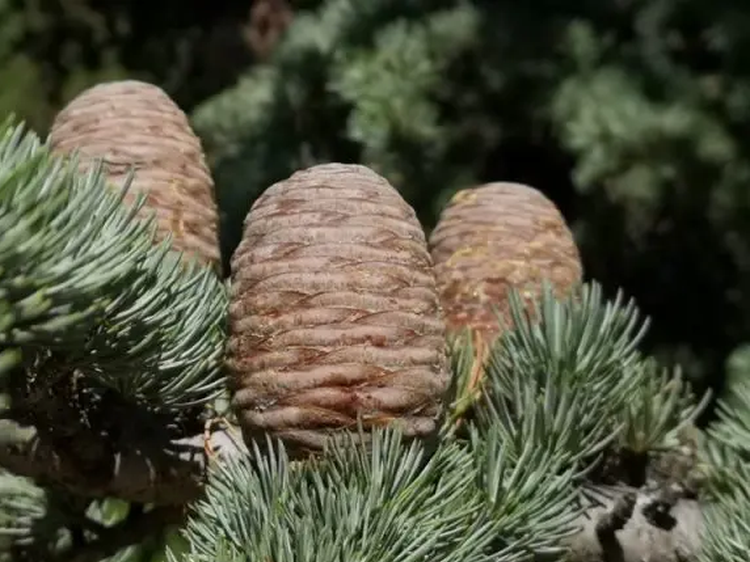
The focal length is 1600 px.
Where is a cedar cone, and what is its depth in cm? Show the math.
Pixel: (336, 313)
Opposite edges: (328, 164), (338, 434)
Apparent size = sqrt((338 - 328)^2 + (434 - 164)^2) = 270 px
Physical size: about 7.0 cm
Distance = focal length * physical size / apparent size = 1600 * 7.0 / 270 = 41.5 cm
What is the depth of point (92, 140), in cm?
47.6
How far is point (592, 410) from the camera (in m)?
0.464
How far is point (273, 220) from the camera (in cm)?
42.9
